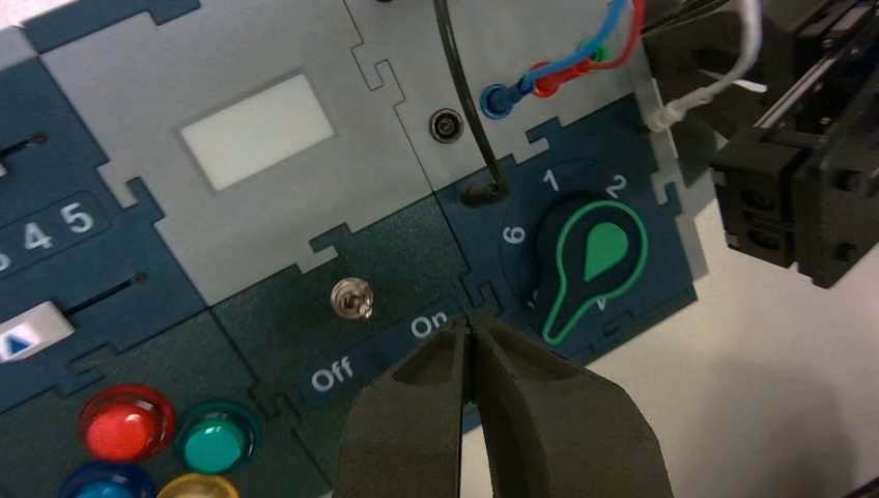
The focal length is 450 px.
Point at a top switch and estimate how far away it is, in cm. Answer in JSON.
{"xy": [352, 298], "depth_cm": 18.6}
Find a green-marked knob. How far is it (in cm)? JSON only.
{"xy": [591, 260], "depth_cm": 18.3}
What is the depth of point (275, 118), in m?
0.17
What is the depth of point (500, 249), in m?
0.20
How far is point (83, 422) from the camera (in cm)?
17.0
